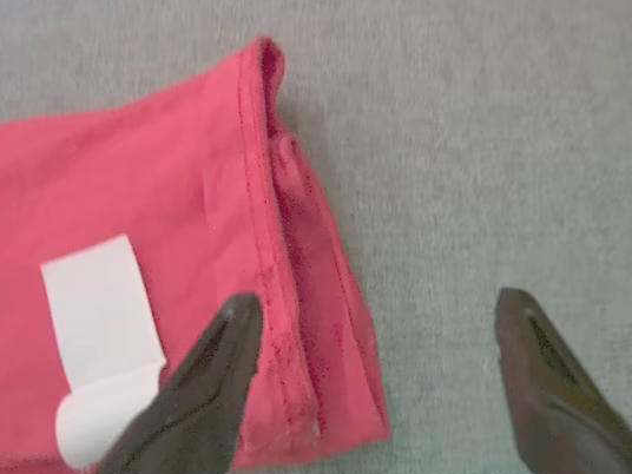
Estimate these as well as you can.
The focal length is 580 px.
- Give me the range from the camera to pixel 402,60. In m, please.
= 0.200
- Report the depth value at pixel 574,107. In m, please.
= 0.182
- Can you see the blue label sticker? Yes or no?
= no
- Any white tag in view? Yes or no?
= yes
